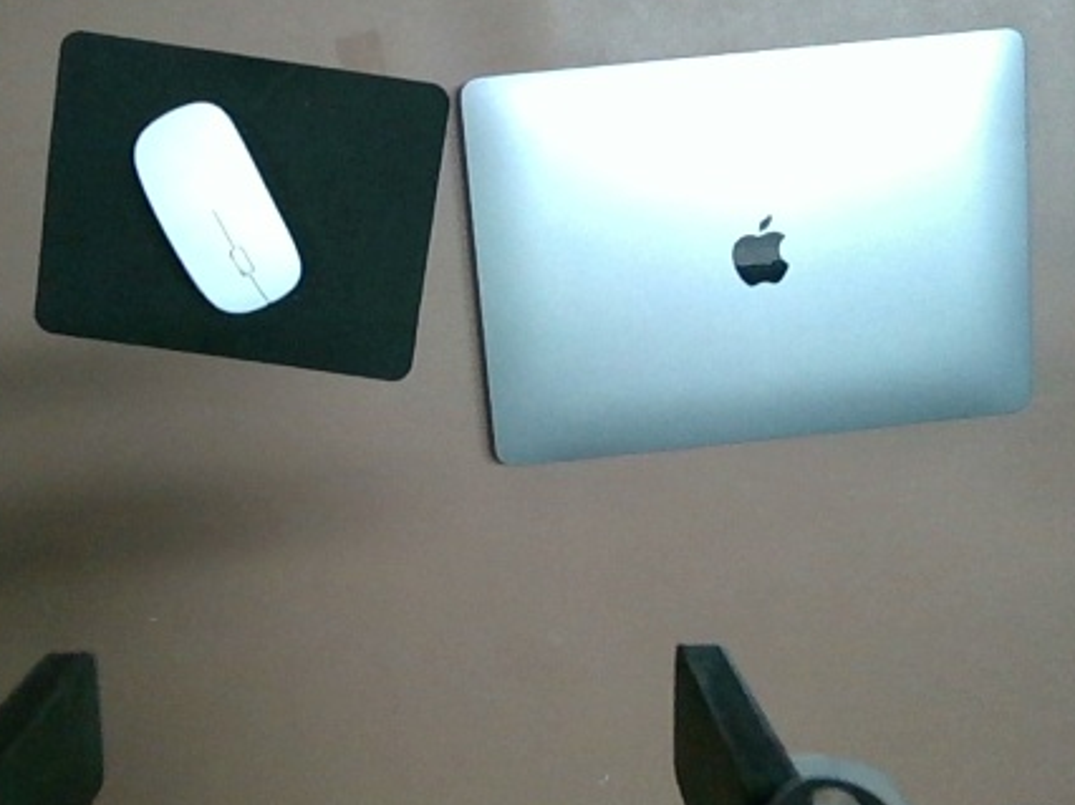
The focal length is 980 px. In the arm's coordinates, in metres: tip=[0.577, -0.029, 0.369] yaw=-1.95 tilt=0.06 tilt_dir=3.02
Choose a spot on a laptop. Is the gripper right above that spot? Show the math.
Laptop: at (758, 246)
Where the gripper would land: (425, 315)
Gap right in the picture ~ 0.181 m
Gap up in the picture ~ 0.034 m
Picture right, in the arm's axes = (cos(yaw), sin(yaw)) = (cos(-1.95), sin(-1.95)) = (-0.370, -0.929)
Picture up, in the arm's axes = (-sin(yaw), cos(yaw)) = (0.929, -0.370)
Move = gap right * picture right + gap up * picture up = 0.181 * (-0.370, -0.929) + 0.034 * (0.929, -0.370) = (-0.035, -0.181) m
Goal = tip + move = (0.577, -0.029) + (-0.035, -0.181) = (0.542, -0.210) m
Distance to move = sqrt((-0.035)**2 + (-0.181)**2) = 0.184 m
Lined up (within 0.02 m)? 0.184 >= 0.02, so no
